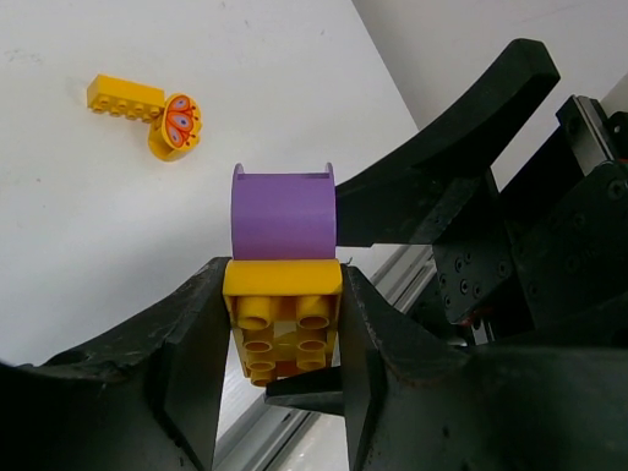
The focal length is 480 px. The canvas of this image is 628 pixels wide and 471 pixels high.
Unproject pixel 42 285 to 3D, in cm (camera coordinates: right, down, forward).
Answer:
(-21.5, 4.0, 37.5)

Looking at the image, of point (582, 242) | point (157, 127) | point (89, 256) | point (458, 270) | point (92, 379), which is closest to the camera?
point (92, 379)

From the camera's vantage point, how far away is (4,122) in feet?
1.26

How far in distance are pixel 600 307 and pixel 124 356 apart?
0.342 feet

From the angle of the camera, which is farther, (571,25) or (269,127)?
(571,25)

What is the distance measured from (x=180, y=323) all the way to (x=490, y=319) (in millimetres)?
139

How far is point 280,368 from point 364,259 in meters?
0.49

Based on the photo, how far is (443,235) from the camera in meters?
0.21

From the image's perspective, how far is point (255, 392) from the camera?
486 millimetres

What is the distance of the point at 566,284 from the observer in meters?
0.14

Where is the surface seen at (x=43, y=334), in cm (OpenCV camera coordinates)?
(-21.0, 7.7, 36.8)

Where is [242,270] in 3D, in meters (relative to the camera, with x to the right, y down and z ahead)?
(-0.020, 0.010, 0.133)

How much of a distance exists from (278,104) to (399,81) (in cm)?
33.4

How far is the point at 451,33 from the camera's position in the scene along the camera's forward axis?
77.3 centimetres

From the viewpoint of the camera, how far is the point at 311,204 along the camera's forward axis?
14.6 centimetres

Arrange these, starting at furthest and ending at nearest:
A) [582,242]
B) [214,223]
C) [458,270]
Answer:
[214,223] → [458,270] → [582,242]

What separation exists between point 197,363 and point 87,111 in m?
0.41

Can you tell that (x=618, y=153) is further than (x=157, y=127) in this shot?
No

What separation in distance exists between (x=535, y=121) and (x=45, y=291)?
0.72 meters

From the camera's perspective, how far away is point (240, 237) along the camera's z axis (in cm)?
14.5

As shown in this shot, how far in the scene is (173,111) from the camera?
1.515ft

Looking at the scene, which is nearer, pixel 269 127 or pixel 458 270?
pixel 458 270

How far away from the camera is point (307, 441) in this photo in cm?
50.9
